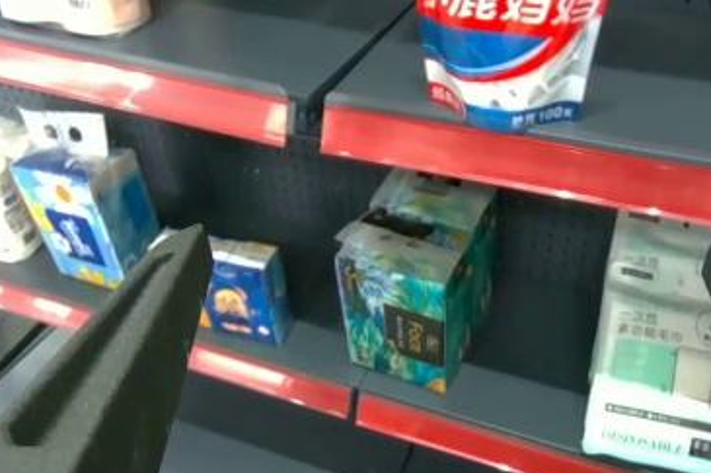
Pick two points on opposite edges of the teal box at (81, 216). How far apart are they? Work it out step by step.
Real size: about 14.8 cm
Edges: (43, 234), (145, 186)
Size in the image = sqrt((145 - 43)^2 + (234 - 186)^2) = 113 px
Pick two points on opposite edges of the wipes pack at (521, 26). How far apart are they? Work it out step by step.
Real size: about 12.7 cm
Edges: (421, 26), (598, 26)
Size in the image = 598 - 421 = 177 px
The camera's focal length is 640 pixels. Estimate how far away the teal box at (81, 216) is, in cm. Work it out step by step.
Depth = focal length * real size / size in the image = 640 * 14.8 / 113 = 83.8 cm
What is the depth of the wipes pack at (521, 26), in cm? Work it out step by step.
Depth = focal length * real size / size in the image = 640 * 12.7 / 177 = 45.9 cm
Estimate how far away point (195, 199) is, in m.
0.964
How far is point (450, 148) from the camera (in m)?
0.499
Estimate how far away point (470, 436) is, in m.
0.735
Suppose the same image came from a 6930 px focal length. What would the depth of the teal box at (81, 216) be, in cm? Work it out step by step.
Depth = focal length * real size / size in the image = 6930 * 14.8 / 113 = 907.6 cm
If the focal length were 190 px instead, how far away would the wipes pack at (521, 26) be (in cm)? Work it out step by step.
Depth = focal length * real size / size in the image = 190 * 12.7 / 177 = 13.6 cm
